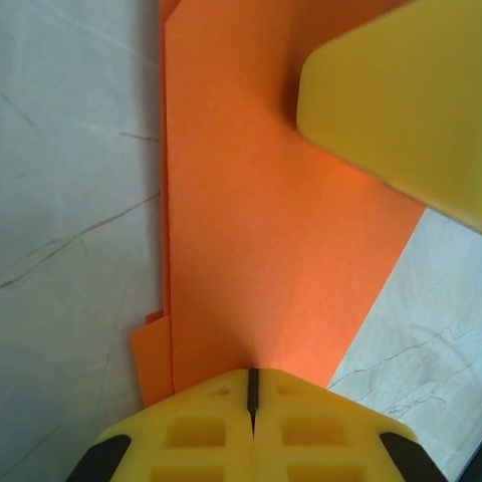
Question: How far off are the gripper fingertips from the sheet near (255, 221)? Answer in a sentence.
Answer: From the fingertips, the distance to the sheet near (255, 221) comes to 4.1 cm.

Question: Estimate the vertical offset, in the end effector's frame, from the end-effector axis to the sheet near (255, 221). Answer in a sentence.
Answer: The gripper's vertical error to the sheet near (255, 221), expressed in its own frame, is 4.1 cm up.

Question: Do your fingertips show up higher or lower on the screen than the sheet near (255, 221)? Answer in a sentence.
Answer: In the photo, the fingertips appear lower than the sheet near (255, 221).

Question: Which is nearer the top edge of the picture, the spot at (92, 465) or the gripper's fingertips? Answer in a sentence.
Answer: The gripper's fingertips are nearer the top of the picture than the spot at (92, 465).

